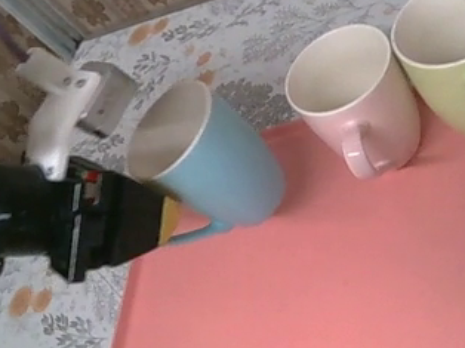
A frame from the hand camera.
[request] Which direction should the blue mug located at column 196, row 151 be nudged, left or right, to bring it sideways toward the pink mug located at column 347, row 86 in the picture?
[reply] right
[request] After rotating the image 180 degrees, is the blue mug located at column 196, row 151 on the right or left of the green mug located at column 462, row 37?
[reply] right
[request] Counting pixel columns from the left edge, does the green mug located at column 462, row 37 come after the middle column?
[reply] yes
